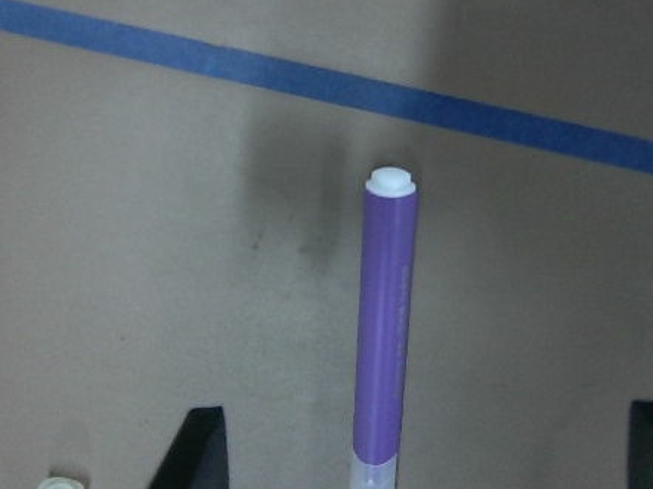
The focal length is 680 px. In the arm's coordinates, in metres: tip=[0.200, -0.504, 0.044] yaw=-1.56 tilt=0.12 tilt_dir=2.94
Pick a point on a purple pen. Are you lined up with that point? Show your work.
Purple pen: at (390, 201)
Going straight down, the gripper lands at: (415, 309)
Gap right in the picture ≈ -0.008 m
Gap up in the picture ≈ 0.038 m
Picture right, in the arm's axes = (cos(yaw), sin(yaw)) = (cos(-1.56), sin(-1.56)) = (0.011, -1.000)
Picture up, in the arm's axes = (-sin(yaw), cos(yaw)) = (1.000, 0.011)
Move = gap right · picture right + gap up · picture up = -0.008 · (0.011, -1.000) + 0.038 · (1.000, 0.011) = (0.038, 0.008) m
Goal = tip + move = (0.200, -0.504) + (0.038, 0.008) = (0.238, -0.496) m
Length of the move = √(0.038² + 0.008²) = 0.039 m
Lined up (within 0.02 m)? 0.039 ≥ 0.02, so no
